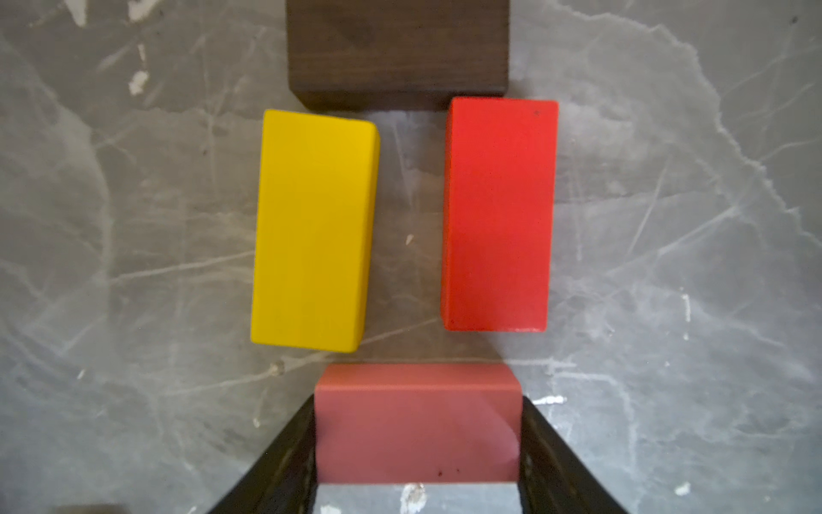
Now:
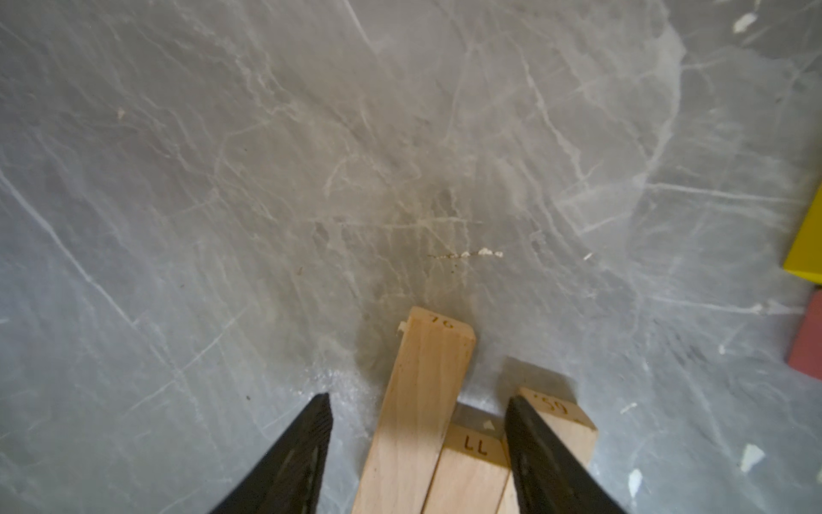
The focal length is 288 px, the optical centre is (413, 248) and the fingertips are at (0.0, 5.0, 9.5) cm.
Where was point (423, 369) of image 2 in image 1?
out of view
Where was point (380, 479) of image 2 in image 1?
out of view
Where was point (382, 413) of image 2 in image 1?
out of view
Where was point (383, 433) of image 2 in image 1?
out of view
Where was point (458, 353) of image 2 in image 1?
out of view
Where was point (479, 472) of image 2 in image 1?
out of view
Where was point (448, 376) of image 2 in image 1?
out of view
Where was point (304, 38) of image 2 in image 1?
out of view
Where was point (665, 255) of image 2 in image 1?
[159, 347]
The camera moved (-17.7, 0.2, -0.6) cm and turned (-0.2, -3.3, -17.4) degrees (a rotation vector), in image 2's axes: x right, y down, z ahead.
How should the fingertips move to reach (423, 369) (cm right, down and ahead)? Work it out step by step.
Match in image 1: out of view, so can't triangulate
Estimated depth ~ 10.1 cm
Right of the camera ~ 0.4 cm
Down from the camera ~ 4.0 cm
Offset = (right, down, depth) - fingertips = (0.4, 4.0, 10.1) - (0.0, 5.0, 9.5) = (0.4, -1.0, 0.6) cm
Is that point where the fingertips would close? maybe
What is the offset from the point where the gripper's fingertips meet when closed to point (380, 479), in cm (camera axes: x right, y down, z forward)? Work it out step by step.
Match in image 1: out of view, so can't triangulate
Estimated depth ~ 10.5 cm
Right of the camera ~ -1.2 cm
Down from the camera ~ 7.9 cm
Offset = (right, down, depth) - fingertips = (-1.2, 7.9, 10.5) - (0.0, 5.0, 9.5) = (-1.2, 2.9, 1.0) cm
Is that point where the fingertips would close? no
